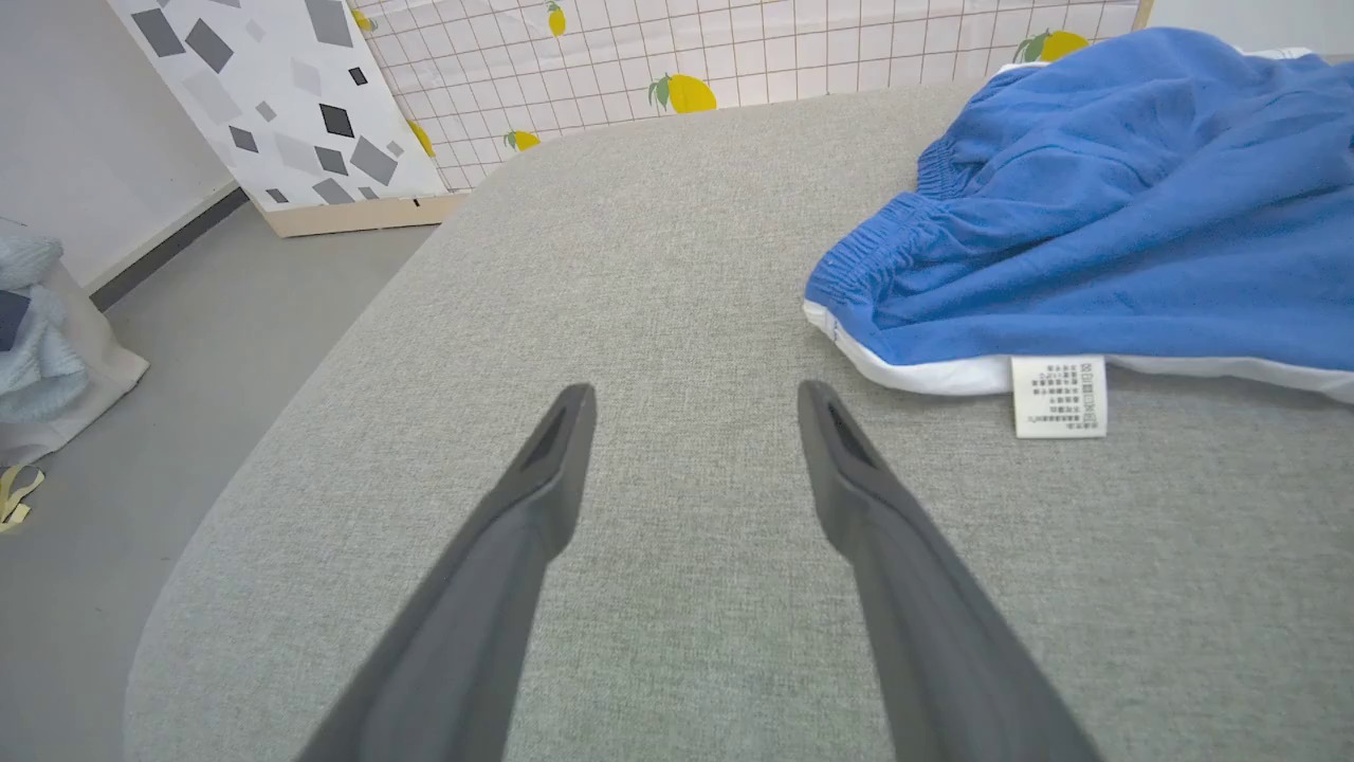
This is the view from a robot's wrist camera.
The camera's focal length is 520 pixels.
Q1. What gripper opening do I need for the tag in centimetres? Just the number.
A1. 3.0

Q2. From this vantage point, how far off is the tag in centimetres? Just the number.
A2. 17.0

